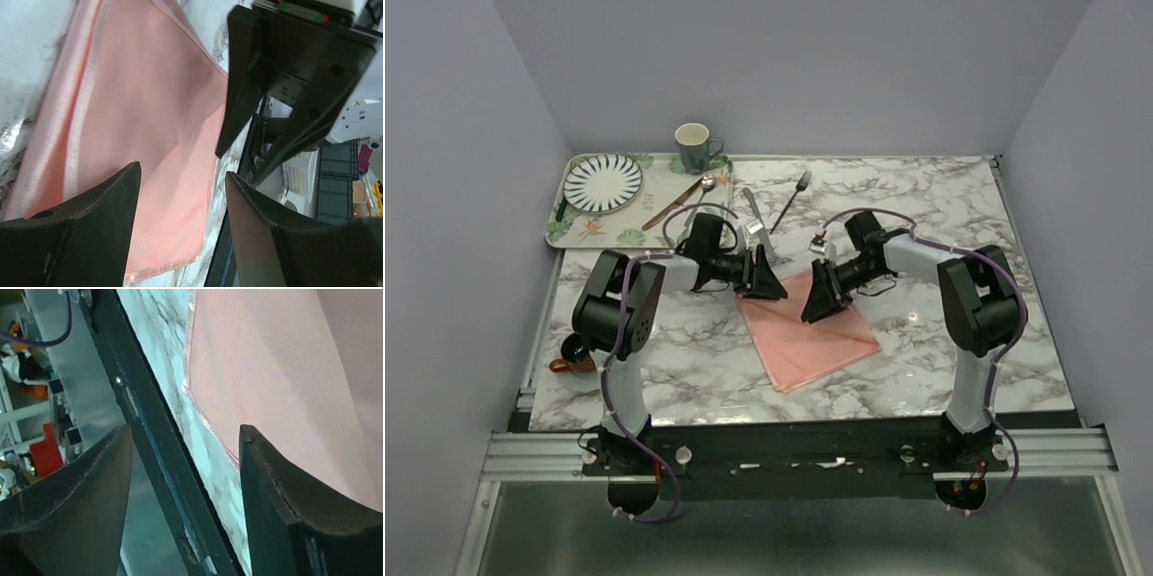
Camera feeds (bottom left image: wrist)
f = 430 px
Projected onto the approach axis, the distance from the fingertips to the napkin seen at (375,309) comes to 2.9 cm.
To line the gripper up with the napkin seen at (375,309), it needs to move 6.5 cm to the right.
